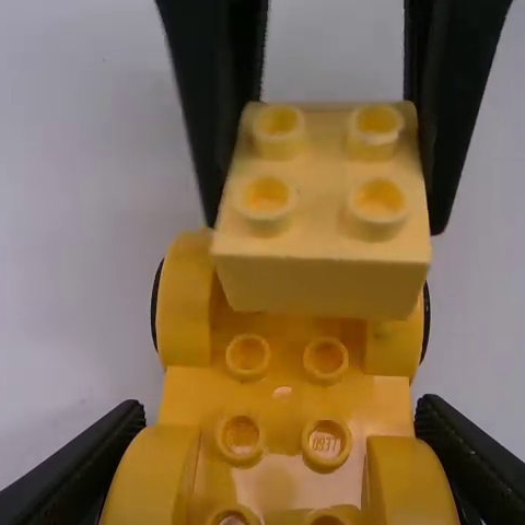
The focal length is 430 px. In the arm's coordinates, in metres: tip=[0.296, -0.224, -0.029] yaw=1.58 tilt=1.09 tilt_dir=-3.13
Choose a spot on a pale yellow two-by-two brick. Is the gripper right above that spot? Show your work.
Pale yellow two-by-two brick: pixel (322, 263)
Where the gripper would land: (280, 421)
Error right in the image ≈ 0.007 m
Error up in the image ≈ 0.008 m
Image right, in the arm's axes = (cos(yaw), sin(yaw)) = (cos(1.58), sin(1.58)) = (-0.009, 1.000)
Image up, in the arm's axes = (-sin(yaw), cos(yaw)) = (-1.000, -0.009)
Move = error right × image right + error up × image up = 0.007 × (-0.009, 1.000) + 0.008 × (-1.000, -0.009) = (-0.008, 0.007) m
Goal = tip + move = (0.296, -0.224) + (-0.008, 0.007) = (0.288, -0.217) m
Length of the move = √((-0.008)² + 0.007²) = 0.011 m
Lined up (within 0.02 m)? 0.011 < 0.02, so yes
